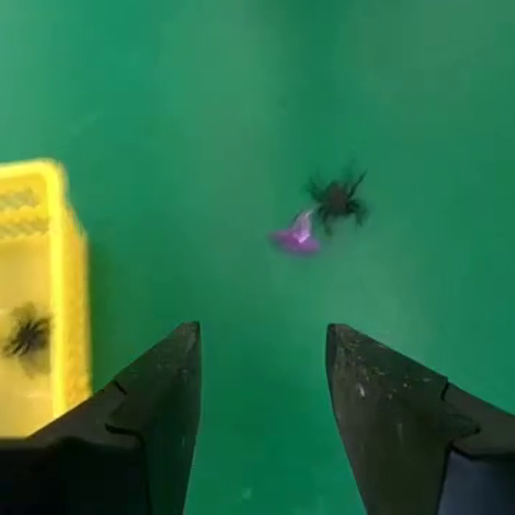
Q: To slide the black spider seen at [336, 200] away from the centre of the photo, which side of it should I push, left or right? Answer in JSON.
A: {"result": "left"}
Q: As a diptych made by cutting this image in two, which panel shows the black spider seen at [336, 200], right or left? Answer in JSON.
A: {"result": "right"}
